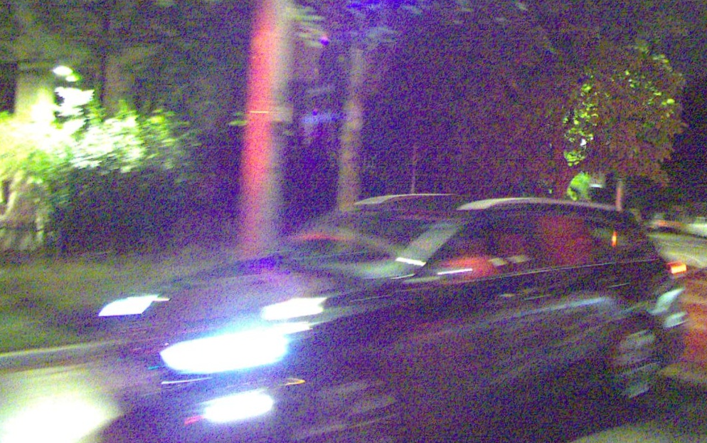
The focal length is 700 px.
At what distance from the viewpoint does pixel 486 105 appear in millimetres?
14958

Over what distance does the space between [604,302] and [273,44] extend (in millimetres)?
4395

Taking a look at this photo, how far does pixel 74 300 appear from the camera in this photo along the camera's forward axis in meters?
7.35

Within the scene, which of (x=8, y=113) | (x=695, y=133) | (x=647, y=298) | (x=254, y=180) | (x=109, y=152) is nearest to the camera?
(x=647, y=298)

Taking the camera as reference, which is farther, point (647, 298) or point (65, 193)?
point (65, 193)

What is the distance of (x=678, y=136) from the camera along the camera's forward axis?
70.2m

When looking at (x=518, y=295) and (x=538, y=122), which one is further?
(x=538, y=122)

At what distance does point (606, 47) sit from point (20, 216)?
13.7 metres

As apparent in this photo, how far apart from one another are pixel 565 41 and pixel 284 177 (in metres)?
7.68

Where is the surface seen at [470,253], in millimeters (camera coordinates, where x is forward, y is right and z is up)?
(4764, 776, -199)

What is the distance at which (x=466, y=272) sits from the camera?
4.10 m

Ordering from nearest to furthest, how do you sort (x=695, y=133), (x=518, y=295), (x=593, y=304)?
(x=518, y=295)
(x=593, y=304)
(x=695, y=133)

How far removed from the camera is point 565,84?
14.5 m

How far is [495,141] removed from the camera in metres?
15.5

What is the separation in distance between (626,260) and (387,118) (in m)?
11.3

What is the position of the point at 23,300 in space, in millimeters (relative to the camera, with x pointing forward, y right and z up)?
(6960, -3360, -768)

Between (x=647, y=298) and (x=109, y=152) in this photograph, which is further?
(x=109, y=152)

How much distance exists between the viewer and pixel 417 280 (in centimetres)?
405

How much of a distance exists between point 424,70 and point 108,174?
6.89 meters

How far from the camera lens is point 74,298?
738 cm

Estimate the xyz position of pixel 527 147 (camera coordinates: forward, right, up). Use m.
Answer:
(18.96, 4.60, 1.92)

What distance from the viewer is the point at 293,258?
4326 mm

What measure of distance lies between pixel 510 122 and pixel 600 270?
10160 mm
